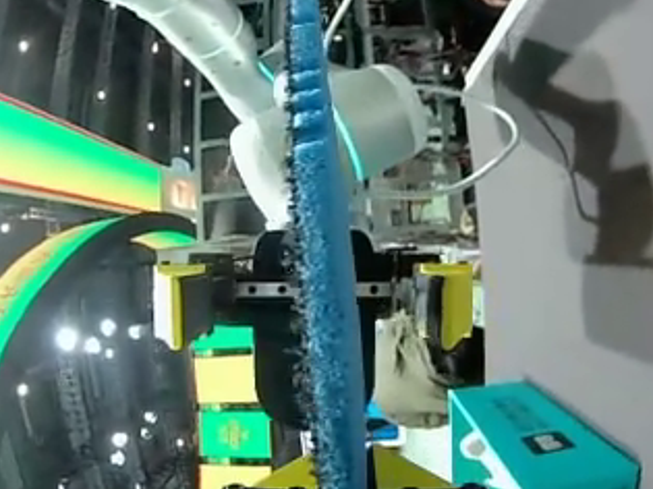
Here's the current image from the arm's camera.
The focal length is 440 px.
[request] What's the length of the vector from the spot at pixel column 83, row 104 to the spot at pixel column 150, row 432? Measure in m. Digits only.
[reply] 5.2
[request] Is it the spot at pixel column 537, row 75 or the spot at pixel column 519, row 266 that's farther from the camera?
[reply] spot at pixel column 519, row 266
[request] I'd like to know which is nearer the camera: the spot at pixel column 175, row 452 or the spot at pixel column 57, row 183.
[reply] spot at pixel column 57, row 183
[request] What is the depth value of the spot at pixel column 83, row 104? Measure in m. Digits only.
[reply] 5.3
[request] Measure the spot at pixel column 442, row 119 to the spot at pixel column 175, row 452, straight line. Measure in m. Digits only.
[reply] 7.0
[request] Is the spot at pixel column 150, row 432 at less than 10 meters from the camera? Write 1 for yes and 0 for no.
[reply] 1
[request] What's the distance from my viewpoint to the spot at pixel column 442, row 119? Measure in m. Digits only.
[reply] 2.5
